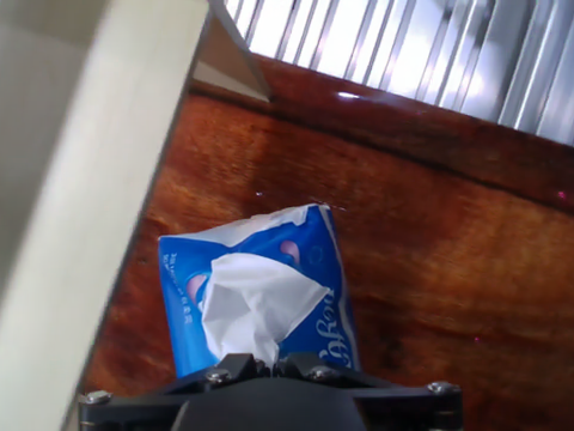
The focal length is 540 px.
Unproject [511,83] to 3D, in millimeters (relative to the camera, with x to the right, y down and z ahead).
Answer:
(230, -136, 559)

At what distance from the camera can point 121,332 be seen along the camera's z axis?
1.952ft

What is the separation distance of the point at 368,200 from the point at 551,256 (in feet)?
0.62

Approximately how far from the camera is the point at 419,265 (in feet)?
1.84

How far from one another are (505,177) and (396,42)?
18.1 centimetres

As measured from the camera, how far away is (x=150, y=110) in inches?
13.07

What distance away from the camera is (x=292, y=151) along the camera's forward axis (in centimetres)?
58.0

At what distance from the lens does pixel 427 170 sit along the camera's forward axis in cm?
56.3

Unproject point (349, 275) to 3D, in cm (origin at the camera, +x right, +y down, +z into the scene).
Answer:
(6.6, 6.4, 56.9)

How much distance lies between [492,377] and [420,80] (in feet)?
1.02

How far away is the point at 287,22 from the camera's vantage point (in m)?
0.59

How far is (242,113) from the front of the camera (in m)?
0.59

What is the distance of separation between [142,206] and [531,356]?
421mm

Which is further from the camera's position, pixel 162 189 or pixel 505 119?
pixel 162 189

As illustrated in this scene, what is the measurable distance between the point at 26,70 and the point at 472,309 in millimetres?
453

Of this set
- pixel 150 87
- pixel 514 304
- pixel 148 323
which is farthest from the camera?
pixel 148 323

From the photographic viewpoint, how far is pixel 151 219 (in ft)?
1.95

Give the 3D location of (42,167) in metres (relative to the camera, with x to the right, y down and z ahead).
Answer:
(-0.154, -0.030, 0.339)

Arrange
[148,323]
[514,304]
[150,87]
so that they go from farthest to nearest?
[148,323] > [514,304] > [150,87]

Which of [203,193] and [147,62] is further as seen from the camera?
[203,193]

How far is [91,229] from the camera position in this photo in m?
0.33

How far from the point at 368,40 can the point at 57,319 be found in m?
0.42

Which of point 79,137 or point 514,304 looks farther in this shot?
point 514,304
